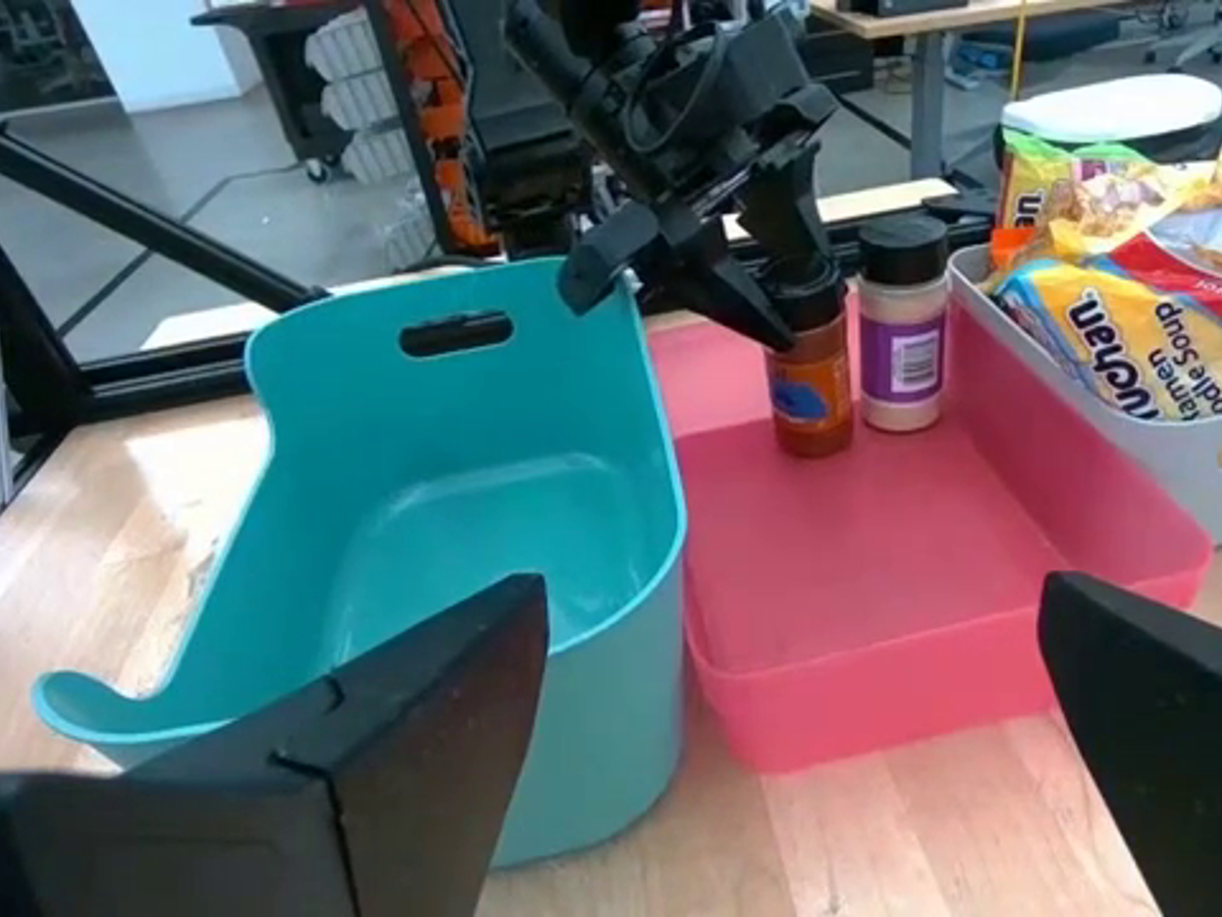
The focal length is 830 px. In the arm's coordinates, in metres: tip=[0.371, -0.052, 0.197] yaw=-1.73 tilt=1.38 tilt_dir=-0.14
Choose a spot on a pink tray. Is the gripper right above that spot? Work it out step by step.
Pink tray: at (963, 574)
Spot straight below the gripper: below the picture
Error right in the picture ≈ 0.082 m
Error up in the picture ≈ 0.211 m
Picture right, in the arm's axes = (cos(yaw), sin(yaw)) = (cos(-1.73), sin(-1.73)) = (-0.159, -0.987)
Picture up, in the arm's axes = (-sin(yaw), cos(yaw)) = (0.987, -0.159)
Move = error right · picture right + error up · picture up = 0.082 · (-0.159, -0.987) + 0.211 · (0.987, -0.159) = (0.195, -0.114) m
Goal = tip + move = (0.371, -0.052) + (0.195, -0.114) = (0.566, -0.166) m
Distance to move = √(0.195² + (-0.114)²) = 0.226 m
Lined up (within 0.02 m)? 0.226 ≥ 0.02, so no
